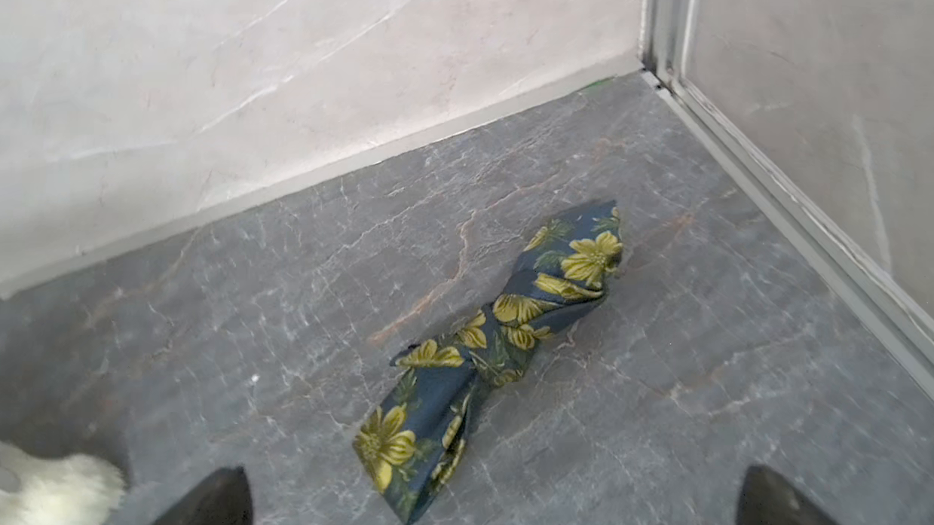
Query: Determine whether the gripper lies to the right or left of the floral cloth at (415, 431) in image coordinates.
Result: right
Query: Would 0.09 m of travel straight ahead put the fingertips further forward than the floral cloth at (415, 431)? Write 1 for yes and 0 for no.
Result: 0
